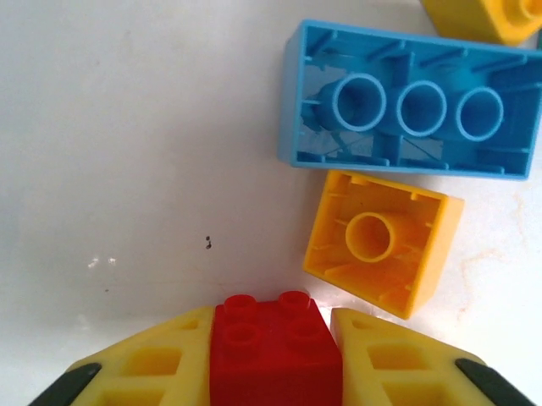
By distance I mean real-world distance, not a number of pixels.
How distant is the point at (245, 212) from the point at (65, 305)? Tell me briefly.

Approximately 2.3 inches.

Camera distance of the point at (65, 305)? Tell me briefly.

Depth: 3.8 inches.

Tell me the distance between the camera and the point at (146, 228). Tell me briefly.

3.8 inches from the camera.

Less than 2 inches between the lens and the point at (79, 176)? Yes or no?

No.

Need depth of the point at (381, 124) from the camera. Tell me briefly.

Maybe 3.4 inches.

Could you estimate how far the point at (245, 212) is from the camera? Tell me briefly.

Somewhere near 3.9 inches.

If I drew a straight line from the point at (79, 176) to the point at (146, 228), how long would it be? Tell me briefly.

Roughly 0.9 inches in a straight line.

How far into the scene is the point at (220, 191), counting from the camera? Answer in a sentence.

Its depth is about 3.9 inches.

